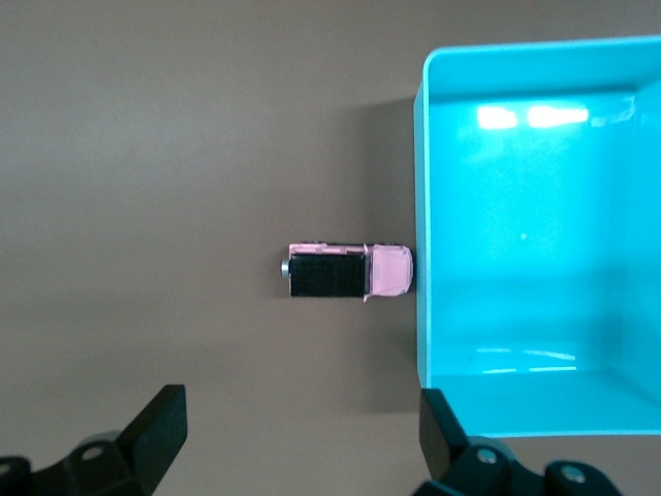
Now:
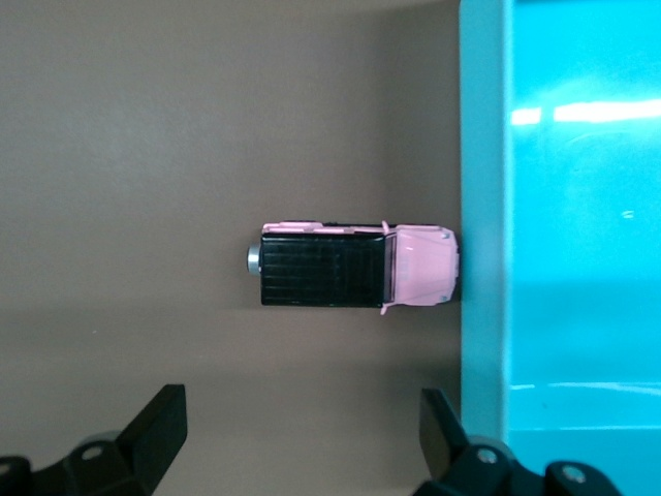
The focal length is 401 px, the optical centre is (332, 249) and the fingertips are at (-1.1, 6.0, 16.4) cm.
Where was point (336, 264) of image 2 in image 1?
[335, 272]
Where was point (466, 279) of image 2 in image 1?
[418, 278]
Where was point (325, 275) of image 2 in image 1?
[329, 278]
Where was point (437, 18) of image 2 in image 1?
[399, 111]
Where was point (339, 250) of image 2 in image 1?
[337, 264]
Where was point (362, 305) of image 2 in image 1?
[351, 296]
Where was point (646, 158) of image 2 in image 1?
[533, 201]
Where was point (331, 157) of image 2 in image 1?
[331, 200]
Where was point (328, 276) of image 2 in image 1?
[331, 279]
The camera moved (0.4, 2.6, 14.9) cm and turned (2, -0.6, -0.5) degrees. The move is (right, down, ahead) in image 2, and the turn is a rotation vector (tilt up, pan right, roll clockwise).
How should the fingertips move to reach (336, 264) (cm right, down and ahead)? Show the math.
Same point in image 1: (335, 272)
Lens distortion: small
Corrected for the turn = (335, 272) rotated by (-2, 0.6, 0.5) degrees = (339, 286)
Shift in y = 286 − 264 = 22 px
Pixels from centre = 286 − 249 = 37 px
Depth = (focal length × move down − pixels from centre × move ahead) / shift = (401 × 2.6 − 37 × 14.9) / 22 = (1042.6 − 551.3) / 22 = 491.3 / 22 = 22.3 cm
Right of the camera = (x − centre x) × depth / focal length = (336 − 332) × 22.3 / 401 = 0.2 cm
Down from the camera = (y − centre y) × depth / focal length = (264 − 249) × 22.3 / 401 = 0.8 cm
Offset = (right, down, depth) − fingertips = (0.2, 0.8, 22.3) − (-1.1, 6.0, 16.4) = (1.3, -5.2, 5.9) cm
If I closed now, would that point be between the fingertips? no
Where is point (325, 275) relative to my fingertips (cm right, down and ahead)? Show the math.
Same point in image 1: (329, 278)
Lens distortion: small
Corrected for the turn = (329, 278) rotated by (-2, 0.6, 0.5) degrees = (333, 292)
Shift in y = 292 − 275 = 17 px
Pixels from centre = 292 − 249 = 43 px
Depth = (focal length × move down − pixels from centre × move ahead) / shift = (401 × 2.6 − 43 × 14.9) / 17 = (1042.6 − 640.7) / 17 = 401.9 / 17 = 23.6 cm
Right of the camera = (x − centre x) × depth / focal length = (325 − 332) × 23.6 / 401 = -0.4 cm
Down from the camera = (y − centre y) × depth / focal length = (275 − 249) × 23.6 / 401 = 1.5 cm
Offset = (right, down, depth) − fingertips = (-0.4, 1.5, 23.6) − (-1.1, 6.0, 16.4) = (0.7, -4.5, 7.2) cm
If I closed now, would that point be between the fingertips? no
